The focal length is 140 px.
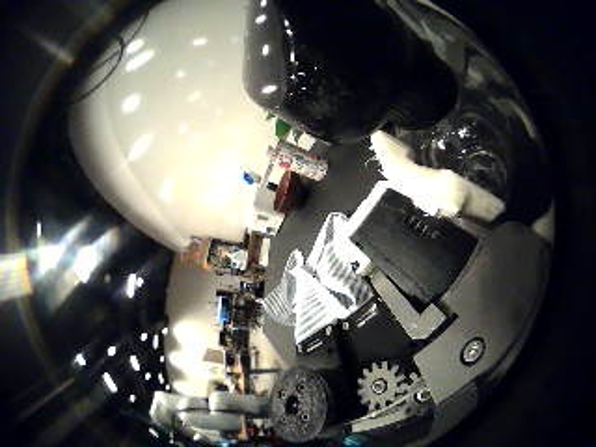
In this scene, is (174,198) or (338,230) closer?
(338,230)

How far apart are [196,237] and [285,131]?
2704 mm

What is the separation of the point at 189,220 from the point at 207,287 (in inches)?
170.94

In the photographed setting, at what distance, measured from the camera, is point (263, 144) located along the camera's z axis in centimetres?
67.7

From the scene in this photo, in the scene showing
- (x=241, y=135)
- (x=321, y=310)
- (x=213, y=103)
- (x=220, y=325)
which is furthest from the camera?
(x=220, y=325)

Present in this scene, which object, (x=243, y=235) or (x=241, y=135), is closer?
(x=241, y=135)

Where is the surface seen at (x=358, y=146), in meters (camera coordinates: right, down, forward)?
(0.153, -0.185, 0.306)

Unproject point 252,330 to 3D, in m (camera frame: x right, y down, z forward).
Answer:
(-1.452, 3.621, 3.777)

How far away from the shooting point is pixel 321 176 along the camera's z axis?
0.435 m

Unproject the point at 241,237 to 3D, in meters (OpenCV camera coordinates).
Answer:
(-0.827, 0.249, 2.022)

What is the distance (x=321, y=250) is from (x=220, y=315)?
5.225 meters

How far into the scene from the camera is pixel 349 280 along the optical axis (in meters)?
0.198

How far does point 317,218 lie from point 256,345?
4809 millimetres

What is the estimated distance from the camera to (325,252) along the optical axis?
0.297 meters

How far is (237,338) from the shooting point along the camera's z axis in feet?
12.088

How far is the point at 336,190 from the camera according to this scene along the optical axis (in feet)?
1.175

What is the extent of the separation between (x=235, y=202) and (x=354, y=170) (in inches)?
44.10

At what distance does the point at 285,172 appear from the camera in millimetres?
575

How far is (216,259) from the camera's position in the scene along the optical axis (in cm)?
142.2

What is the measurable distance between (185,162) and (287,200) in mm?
879

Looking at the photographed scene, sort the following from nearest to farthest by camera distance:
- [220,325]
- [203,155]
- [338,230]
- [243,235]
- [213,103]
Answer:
[338,230]
[213,103]
[203,155]
[243,235]
[220,325]

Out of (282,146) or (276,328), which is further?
(276,328)

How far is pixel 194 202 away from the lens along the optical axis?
4.061 feet
